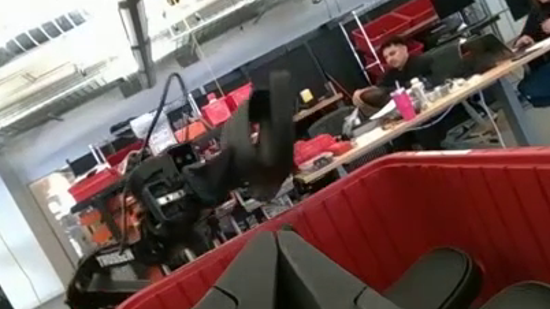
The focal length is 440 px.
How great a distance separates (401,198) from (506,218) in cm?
18.5

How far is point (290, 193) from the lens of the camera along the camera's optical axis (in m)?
2.471

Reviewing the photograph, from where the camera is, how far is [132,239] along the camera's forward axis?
68.6 centimetres

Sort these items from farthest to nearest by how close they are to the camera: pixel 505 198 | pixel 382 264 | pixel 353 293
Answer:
pixel 382 264 > pixel 505 198 > pixel 353 293

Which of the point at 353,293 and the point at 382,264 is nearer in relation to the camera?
the point at 353,293

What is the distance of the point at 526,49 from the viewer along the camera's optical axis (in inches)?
111.27

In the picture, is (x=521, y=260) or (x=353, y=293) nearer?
(x=353, y=293)

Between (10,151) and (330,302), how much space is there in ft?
18.416

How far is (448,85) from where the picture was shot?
2.722 m

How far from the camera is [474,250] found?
0.519 m

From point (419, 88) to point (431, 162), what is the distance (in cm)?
215.8

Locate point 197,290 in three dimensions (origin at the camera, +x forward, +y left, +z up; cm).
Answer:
(57.1, 10.4, -18.1)

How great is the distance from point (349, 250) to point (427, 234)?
10.4 cm

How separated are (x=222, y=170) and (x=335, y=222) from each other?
17.5 cm

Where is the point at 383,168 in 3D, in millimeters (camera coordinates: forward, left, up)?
(627, -147, -21)

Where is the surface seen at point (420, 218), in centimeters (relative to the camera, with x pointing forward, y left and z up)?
(60.3, -19.0, -8.5)

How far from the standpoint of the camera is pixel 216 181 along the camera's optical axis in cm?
57.6

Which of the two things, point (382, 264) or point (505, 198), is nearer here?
point (505, 198)

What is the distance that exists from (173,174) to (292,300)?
1.818 ft

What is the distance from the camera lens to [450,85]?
8.975ft

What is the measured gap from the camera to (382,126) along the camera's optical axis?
2710 millimetres

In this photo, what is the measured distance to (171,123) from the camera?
248.0 centimetres

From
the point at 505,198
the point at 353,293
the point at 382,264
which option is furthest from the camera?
the point at 382,264
